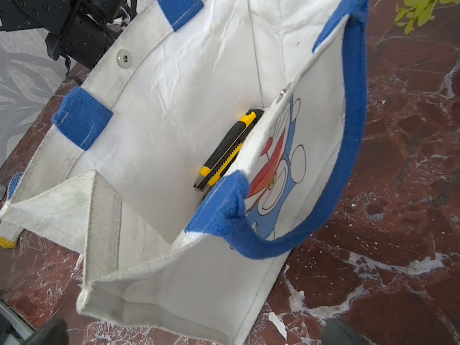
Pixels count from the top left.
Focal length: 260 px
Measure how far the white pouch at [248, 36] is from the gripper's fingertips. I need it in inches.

12.1

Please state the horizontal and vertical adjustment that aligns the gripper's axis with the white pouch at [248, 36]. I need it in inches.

2.5 to the right, 3.7 up

